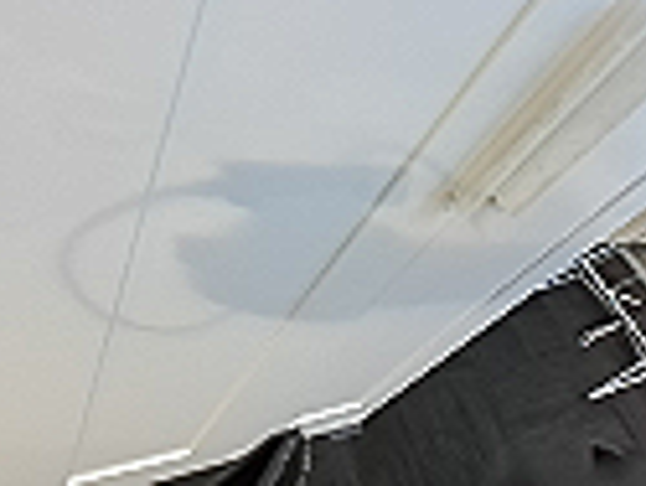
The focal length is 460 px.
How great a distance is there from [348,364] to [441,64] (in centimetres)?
59.2

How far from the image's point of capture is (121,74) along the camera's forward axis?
0.790 feet

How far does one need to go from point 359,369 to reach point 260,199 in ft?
1.886

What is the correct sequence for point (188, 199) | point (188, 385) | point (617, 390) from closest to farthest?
point (188, 199) < point (188, 385) < point (617, 390)

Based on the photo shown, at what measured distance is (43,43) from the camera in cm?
21.8

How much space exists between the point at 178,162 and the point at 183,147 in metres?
0.013

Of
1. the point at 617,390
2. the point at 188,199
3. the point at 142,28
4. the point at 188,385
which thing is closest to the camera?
the point at 142,28

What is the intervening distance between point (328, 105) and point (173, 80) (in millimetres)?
97

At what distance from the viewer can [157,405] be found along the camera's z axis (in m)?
0.644

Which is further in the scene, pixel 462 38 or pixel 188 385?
pixel 188 385

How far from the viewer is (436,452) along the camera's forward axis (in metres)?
1.282

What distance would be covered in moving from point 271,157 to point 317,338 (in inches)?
14.61

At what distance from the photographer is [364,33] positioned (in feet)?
0.883

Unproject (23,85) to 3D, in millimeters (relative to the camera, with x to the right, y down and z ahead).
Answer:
(-139, -74, 230)

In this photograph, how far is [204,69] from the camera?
25.4 cm

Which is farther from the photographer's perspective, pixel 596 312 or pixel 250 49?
pixel 596 312

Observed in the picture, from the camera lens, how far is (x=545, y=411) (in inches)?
61.46

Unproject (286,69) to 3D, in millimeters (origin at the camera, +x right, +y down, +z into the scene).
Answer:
(-20, -100, 272)

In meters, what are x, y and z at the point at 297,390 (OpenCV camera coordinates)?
(-0.044, 0.262, 0.820)

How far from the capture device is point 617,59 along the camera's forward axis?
0.306 m

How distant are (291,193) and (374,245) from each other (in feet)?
0.460

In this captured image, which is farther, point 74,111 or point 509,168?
point 509,168

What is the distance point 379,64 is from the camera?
0.951ft
